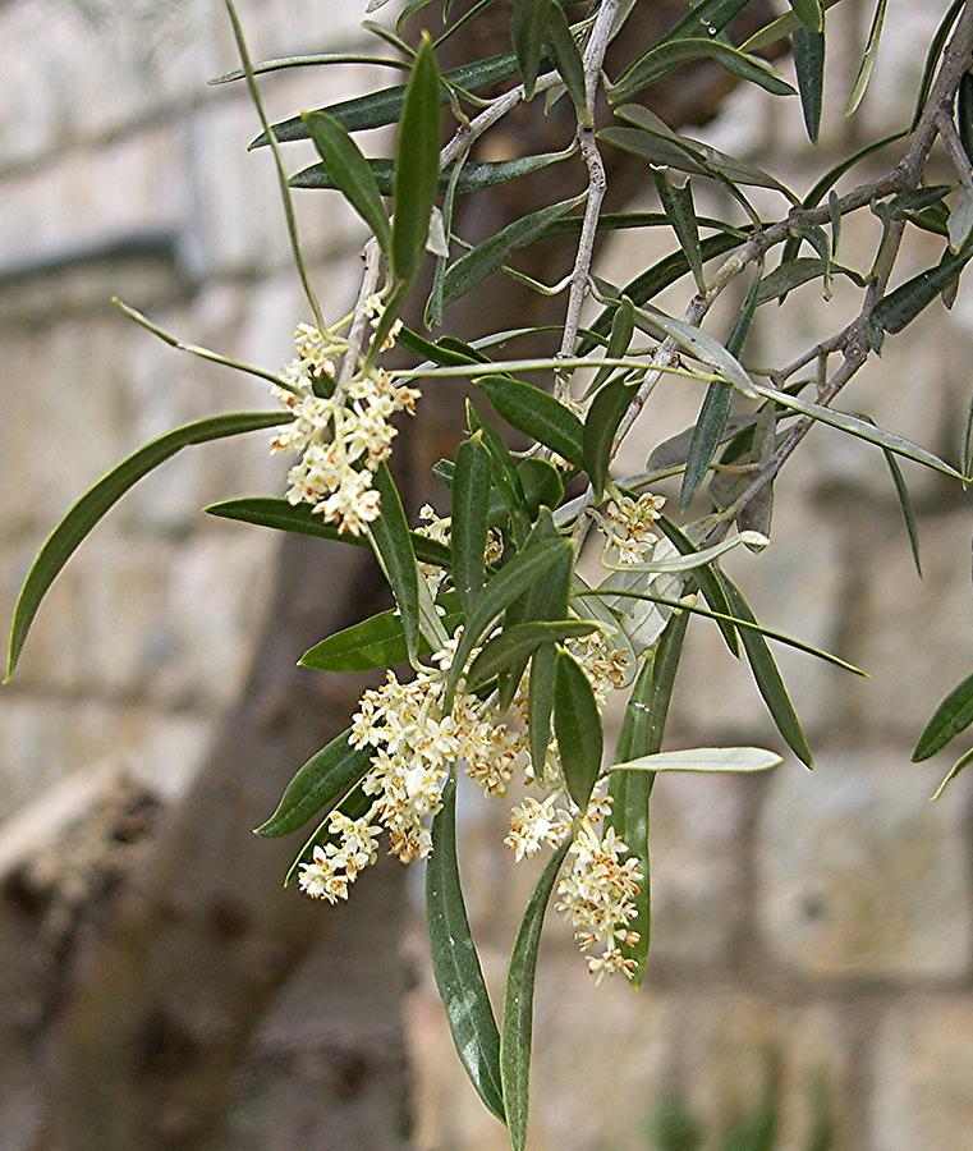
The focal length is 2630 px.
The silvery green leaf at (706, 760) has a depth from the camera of 18 in.
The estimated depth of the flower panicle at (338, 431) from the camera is 18 in.
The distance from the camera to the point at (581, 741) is 18 in.
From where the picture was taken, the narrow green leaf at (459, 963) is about 20 in away.
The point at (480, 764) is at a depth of 19 in.
